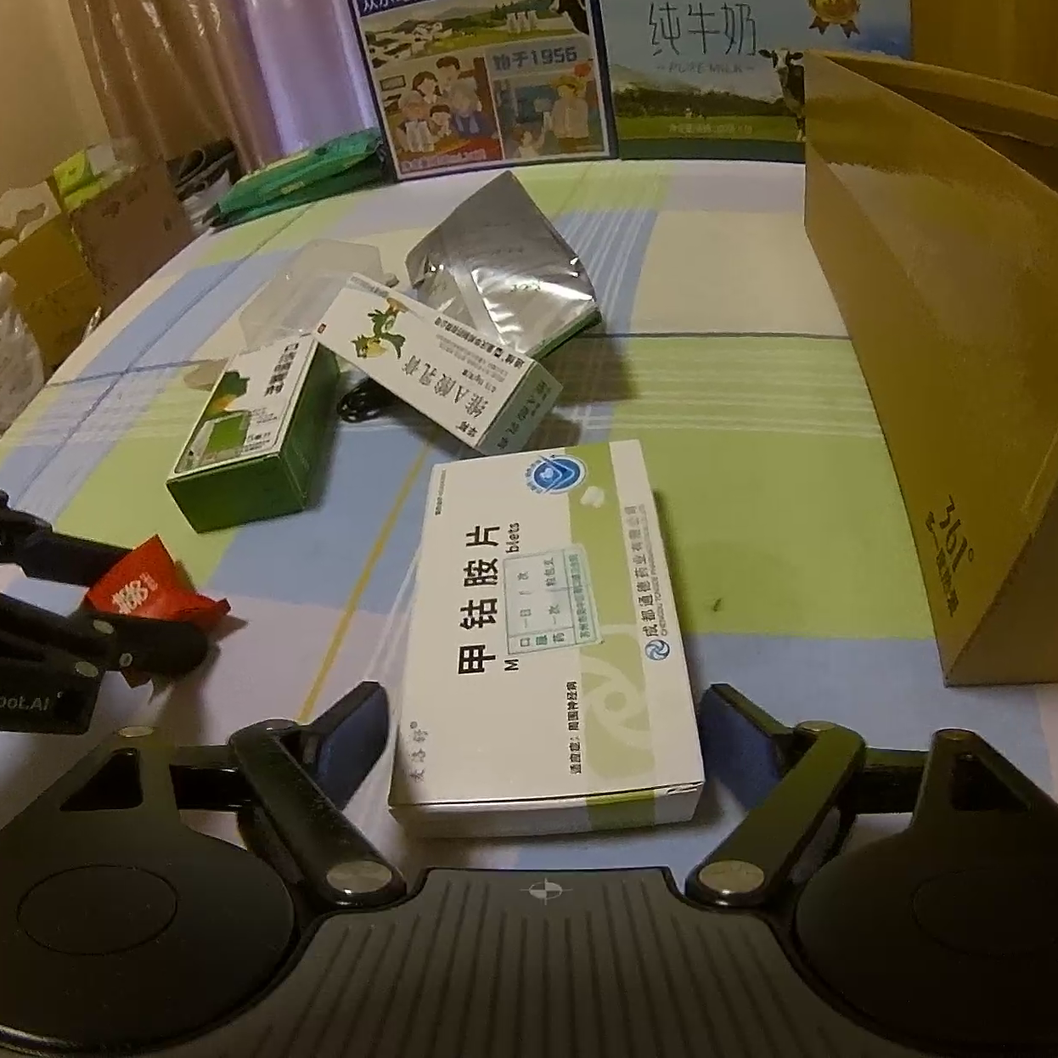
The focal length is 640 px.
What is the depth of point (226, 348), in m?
0.375
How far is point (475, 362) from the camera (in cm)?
23.6
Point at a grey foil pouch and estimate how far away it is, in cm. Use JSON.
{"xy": [492, 266], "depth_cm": 27.5}
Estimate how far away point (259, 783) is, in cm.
7.4
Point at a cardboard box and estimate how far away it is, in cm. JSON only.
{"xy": [548, 695], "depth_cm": 13.4}
